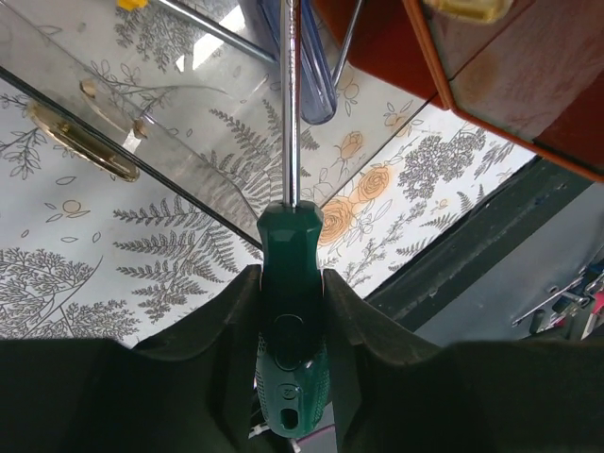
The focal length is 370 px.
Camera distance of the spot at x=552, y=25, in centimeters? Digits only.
7.9

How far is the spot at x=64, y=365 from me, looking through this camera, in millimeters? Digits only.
32

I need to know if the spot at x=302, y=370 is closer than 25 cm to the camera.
Yep

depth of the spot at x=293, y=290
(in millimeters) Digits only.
126

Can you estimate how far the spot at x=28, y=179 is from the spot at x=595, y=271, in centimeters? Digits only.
79.9

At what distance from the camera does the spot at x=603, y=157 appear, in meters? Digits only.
0.098

